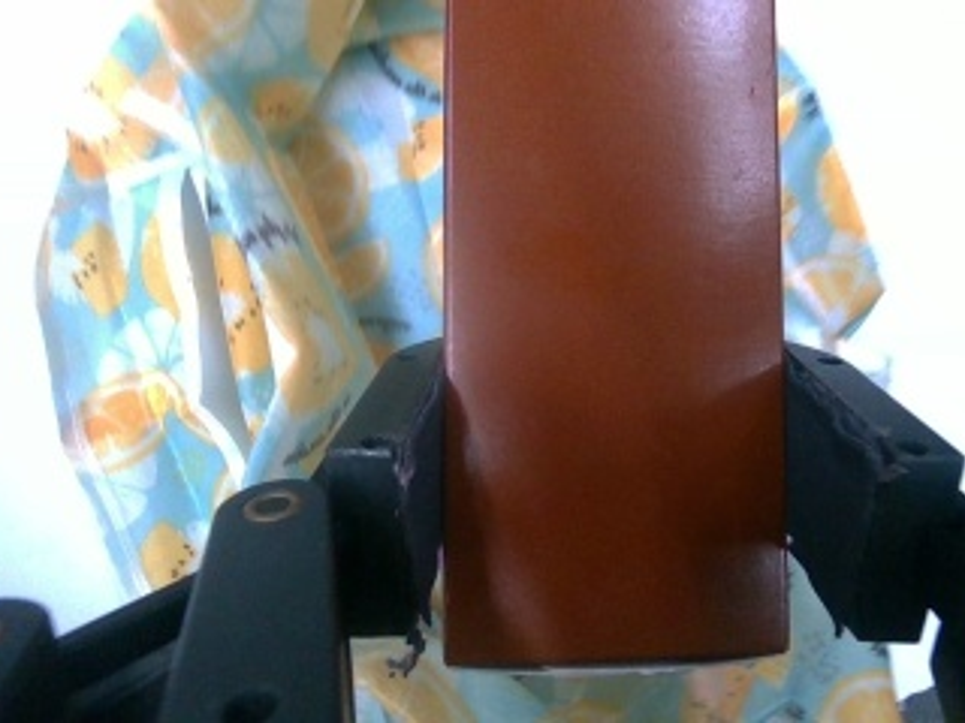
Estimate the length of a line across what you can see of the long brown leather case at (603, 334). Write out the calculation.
Physical size ≈ 4.6 cm
Edges: (447, 334), (779, 334)
Size in the image = 779 − 447 = 332 px
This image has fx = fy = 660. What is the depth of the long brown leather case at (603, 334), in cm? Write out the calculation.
Distance from the camera = focal length × physical size ÷ size in the image = 660 × 4.6 ÷ 332 = 9.1 cm
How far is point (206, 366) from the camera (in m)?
0.21
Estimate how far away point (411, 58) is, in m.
0.24
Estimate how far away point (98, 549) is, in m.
0.21
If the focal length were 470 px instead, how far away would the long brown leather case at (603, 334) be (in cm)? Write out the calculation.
Distance from the camera = focal length × physical size ÷ size in the image = 470 × 4.6 ÷ 332 = 6.5 cm
